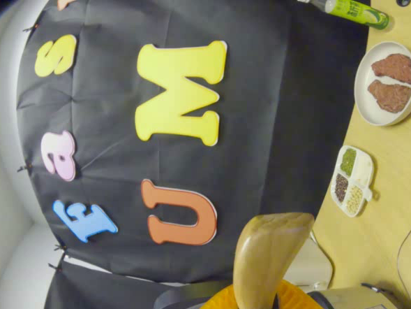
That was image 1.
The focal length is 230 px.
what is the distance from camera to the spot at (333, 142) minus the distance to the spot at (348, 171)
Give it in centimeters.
~11.0 cm.
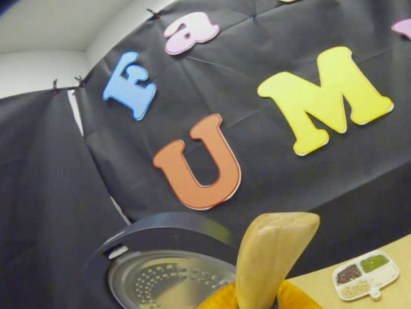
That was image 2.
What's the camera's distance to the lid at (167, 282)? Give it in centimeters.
~16.8 cm.
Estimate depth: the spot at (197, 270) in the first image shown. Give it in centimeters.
~76.4 cm.
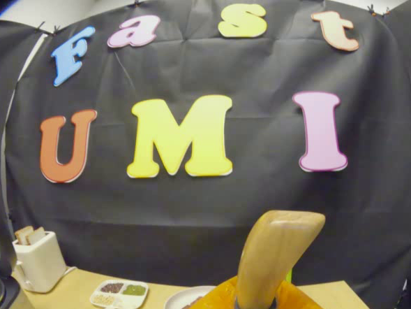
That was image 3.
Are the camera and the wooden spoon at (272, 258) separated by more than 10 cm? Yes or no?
No.
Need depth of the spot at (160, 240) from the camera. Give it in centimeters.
~64.4 cm.
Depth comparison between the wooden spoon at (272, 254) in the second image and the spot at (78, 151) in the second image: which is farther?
The spot at (78, 151) in the second image.
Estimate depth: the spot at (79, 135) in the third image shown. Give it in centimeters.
~72.8 cm.
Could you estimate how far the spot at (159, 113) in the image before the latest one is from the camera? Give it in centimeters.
~77.9 cm.
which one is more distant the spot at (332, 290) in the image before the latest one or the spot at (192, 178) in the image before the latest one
The spot at (192, 178) in the image before the latest one.
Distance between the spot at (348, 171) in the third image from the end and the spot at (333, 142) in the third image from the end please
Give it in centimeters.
~14.1 cm.
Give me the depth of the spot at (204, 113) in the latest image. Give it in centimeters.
~70.6 cm.
